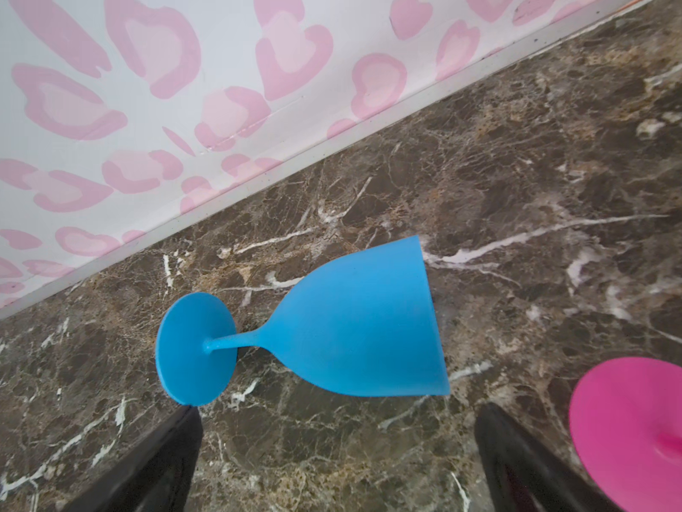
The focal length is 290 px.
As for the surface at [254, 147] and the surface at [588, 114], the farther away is the surface at [254, 147].
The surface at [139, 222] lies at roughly 13.4 inches from the camera.
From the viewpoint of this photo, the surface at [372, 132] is 10.8 inches away.
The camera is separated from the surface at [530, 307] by 7.3 inches.
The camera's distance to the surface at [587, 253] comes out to 7.3 inches.
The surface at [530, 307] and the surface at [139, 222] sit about 15.8 inches from each other.
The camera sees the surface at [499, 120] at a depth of 9.2 inches.
